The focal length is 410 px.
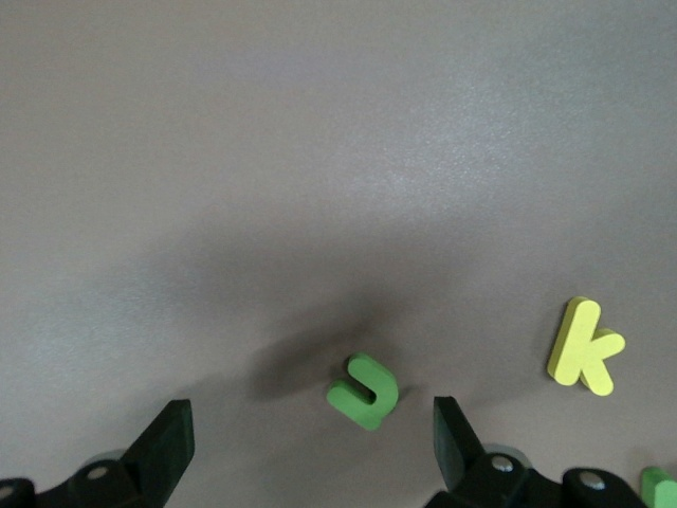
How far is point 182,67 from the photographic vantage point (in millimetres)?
161

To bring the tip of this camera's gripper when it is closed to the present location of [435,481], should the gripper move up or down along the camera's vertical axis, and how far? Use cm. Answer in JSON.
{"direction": "down", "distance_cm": 3.4}

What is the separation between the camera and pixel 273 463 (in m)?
0.174

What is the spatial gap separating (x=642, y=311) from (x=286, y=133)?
15.4 cm

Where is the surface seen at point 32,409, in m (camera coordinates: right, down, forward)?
(-0.137, 0.068, 0.181)

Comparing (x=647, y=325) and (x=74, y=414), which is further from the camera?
(x=74, y=414)

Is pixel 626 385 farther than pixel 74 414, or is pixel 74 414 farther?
pixel 74 414

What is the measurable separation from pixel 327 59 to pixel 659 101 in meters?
0.123

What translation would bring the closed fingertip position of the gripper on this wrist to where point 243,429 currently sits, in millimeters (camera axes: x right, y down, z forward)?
(-30, 14, 10)

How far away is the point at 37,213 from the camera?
171 mm

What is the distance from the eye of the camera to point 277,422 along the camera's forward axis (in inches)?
6.77

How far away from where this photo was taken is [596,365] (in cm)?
15.2

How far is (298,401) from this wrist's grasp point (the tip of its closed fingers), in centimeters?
0.9

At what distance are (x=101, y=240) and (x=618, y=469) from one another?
231 millimetres

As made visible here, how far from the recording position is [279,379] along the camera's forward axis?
0.558ft

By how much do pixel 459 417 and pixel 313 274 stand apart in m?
0.074

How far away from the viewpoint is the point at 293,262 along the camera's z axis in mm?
165

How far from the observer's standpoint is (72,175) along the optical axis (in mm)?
169

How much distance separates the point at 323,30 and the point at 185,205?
8.7 centimetres

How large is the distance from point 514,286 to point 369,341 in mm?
61

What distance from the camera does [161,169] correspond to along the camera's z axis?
16.5 cm

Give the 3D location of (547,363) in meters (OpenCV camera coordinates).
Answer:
(0.082, 0.043, 0.161)

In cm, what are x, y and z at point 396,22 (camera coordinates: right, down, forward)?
(2.1, -8.8, 15.3)

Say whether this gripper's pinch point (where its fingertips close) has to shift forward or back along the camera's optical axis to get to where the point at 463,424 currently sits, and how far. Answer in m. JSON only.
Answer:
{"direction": "back", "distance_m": 0.039}
